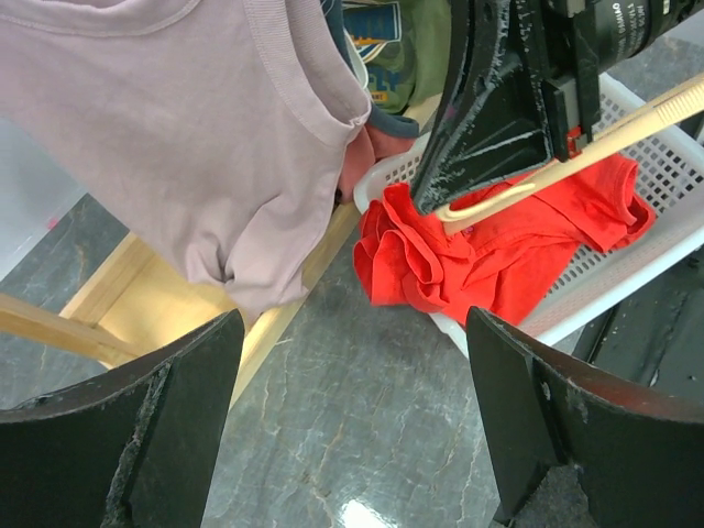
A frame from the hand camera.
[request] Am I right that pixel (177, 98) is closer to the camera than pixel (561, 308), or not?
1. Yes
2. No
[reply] 1
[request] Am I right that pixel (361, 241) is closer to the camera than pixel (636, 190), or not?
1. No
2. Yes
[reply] 2
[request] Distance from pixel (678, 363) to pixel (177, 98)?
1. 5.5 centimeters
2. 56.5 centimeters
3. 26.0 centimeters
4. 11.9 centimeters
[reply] 2
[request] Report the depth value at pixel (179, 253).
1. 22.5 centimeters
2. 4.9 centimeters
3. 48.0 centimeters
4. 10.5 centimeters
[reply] 3
